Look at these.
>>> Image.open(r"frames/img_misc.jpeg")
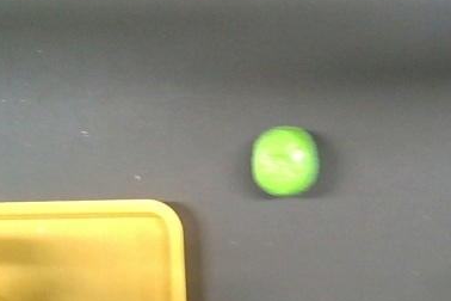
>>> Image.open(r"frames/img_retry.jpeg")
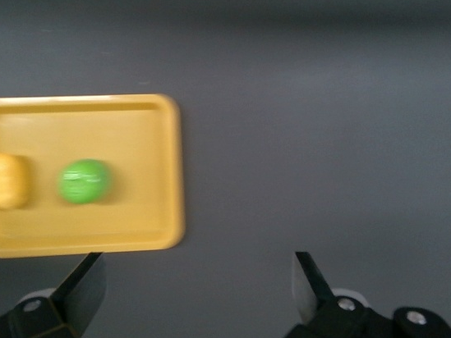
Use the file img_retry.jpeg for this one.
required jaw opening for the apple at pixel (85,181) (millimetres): 80
